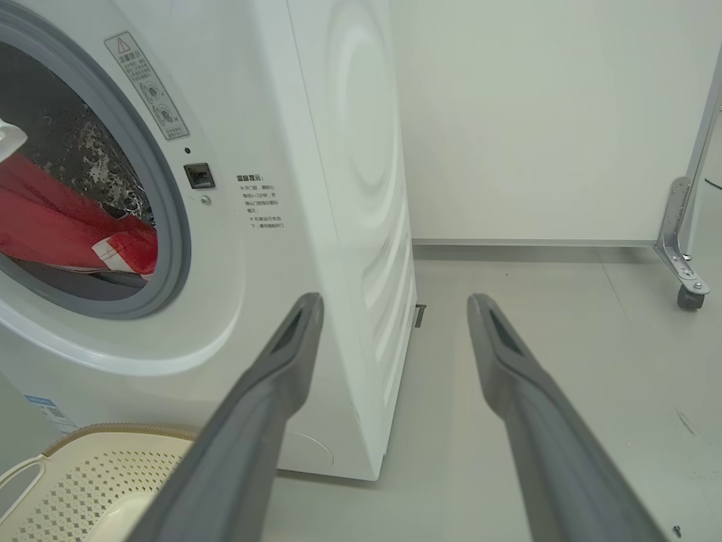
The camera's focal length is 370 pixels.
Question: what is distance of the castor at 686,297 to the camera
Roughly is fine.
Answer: Depth: 716 millimetres.

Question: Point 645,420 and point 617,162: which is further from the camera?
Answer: Point 617,162 is the farther one.

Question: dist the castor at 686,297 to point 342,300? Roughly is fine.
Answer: Looks like 770 millimetres.

